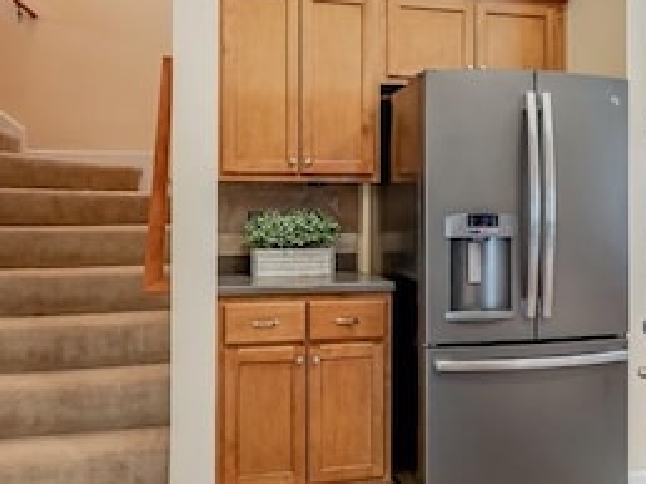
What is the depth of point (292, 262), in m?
3.191
